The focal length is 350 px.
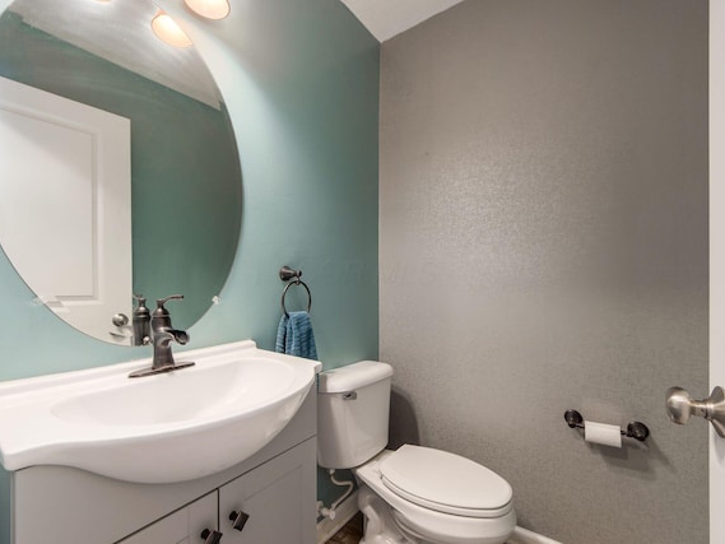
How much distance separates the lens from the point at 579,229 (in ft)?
4.54

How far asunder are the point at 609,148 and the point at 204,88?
145 centimetres

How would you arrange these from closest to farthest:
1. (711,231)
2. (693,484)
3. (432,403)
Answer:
(711,231) → (693,484) → (432,403)

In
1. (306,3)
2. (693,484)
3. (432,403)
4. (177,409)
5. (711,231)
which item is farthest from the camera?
(432,403)

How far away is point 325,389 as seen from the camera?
1327 millimetres

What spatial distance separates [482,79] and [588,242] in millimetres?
860

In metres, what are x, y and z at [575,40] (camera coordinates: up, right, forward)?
(0.92, 0.84, 1.40)

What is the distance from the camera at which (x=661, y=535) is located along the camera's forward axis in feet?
4.05

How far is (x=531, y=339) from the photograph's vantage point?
1468mm

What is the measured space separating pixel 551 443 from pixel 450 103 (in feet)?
5.12

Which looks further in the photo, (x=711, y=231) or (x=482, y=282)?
(x=482, y=282)

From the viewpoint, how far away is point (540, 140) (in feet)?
4.79

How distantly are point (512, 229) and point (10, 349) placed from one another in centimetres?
164

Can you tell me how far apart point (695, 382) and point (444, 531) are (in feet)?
3.15

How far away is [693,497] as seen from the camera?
3.89 feet

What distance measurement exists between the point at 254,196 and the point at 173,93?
1.24ft

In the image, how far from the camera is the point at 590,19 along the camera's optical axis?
1.37 meters

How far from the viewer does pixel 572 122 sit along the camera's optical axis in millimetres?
1397

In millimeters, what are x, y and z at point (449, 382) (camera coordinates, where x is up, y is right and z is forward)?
(-529, 412, 1673)

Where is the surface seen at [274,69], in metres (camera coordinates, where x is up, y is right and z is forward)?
(0.77, -0.34, 1.32)

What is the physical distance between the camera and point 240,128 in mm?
1189

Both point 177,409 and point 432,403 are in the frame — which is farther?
point 432,403

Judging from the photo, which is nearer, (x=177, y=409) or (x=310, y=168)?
(x=177, y=409)
